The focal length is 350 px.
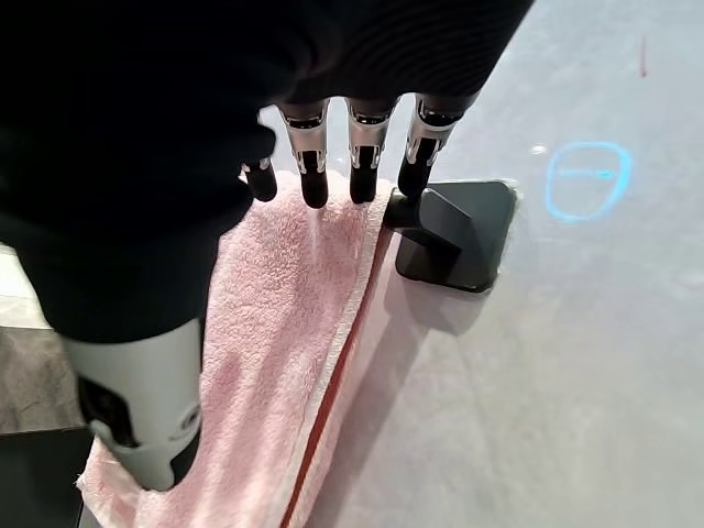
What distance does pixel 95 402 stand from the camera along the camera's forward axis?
0.069m

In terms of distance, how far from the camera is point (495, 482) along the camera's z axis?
20.5cm

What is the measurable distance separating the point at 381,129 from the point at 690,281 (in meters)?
0.175

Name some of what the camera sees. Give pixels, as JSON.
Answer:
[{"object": "cloth", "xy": [287, 331]}]

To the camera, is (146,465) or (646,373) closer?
(146,465)

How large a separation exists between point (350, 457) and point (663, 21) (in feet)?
1.126

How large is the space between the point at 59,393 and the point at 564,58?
2.009ft

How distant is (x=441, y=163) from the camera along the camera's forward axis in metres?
0.289

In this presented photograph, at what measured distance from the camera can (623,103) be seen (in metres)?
0.213

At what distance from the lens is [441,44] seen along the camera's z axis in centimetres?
7.5

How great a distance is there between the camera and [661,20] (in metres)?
0.209

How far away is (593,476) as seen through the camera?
179 millimetres

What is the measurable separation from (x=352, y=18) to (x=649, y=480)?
0.753 feet

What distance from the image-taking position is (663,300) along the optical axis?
17.7 cm

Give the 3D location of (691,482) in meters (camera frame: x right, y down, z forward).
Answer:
(0.163, 0.092, 0.154)

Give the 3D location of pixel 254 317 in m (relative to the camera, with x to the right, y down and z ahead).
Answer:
(-0.050, 0.023, 0.213)

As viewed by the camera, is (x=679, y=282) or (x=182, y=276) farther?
(x=679, y=282)
